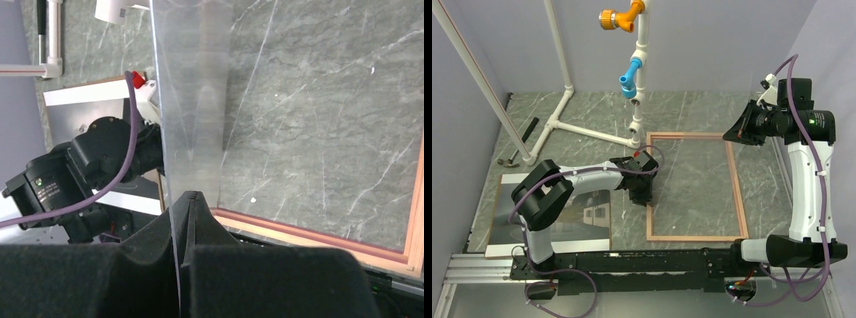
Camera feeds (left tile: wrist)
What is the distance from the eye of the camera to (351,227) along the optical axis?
0.429 meters

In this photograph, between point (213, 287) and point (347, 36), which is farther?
point (347, 36)

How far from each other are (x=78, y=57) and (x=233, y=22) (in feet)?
1.369

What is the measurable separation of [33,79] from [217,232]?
937 millimetres

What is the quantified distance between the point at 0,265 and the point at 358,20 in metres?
0.436

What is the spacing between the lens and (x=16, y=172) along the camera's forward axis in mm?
807

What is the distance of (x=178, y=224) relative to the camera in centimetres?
9.4

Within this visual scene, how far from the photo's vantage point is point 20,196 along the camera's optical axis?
1.122 ft

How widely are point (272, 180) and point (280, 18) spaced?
9.69 inches

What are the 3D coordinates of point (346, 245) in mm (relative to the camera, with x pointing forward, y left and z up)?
(430, -198, -128)

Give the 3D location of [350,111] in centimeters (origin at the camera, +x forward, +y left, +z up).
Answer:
(39.3, -18.7, 6.5)

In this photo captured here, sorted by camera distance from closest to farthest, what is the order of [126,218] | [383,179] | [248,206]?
[383,179], [248,206], [126,218]

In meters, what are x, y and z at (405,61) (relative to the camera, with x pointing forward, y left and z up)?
(0.351, -0.233, 0.117)

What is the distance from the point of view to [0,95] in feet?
2.462

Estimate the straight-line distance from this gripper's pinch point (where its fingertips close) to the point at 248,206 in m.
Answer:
0.378

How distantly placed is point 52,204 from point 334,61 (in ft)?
1.331

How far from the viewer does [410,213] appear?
38.2cm

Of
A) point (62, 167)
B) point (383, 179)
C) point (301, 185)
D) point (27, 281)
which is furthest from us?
point (301, 185)

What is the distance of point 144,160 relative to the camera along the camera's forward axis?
40.5 centimetres

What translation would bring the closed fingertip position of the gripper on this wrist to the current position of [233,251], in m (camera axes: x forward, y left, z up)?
(-0.116, -0.013, 0.007)

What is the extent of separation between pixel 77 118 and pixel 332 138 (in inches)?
23.78

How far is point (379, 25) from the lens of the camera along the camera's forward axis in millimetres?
356

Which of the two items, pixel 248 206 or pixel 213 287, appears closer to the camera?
pixel 213 287

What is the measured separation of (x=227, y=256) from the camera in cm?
3.2

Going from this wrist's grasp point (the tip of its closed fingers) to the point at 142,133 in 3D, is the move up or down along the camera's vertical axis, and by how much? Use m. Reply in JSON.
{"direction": "up", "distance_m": 0.056}

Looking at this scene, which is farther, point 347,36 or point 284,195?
point 284,195

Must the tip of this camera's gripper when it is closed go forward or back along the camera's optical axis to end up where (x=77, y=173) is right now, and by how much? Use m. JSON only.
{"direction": "forward", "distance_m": 0.206}
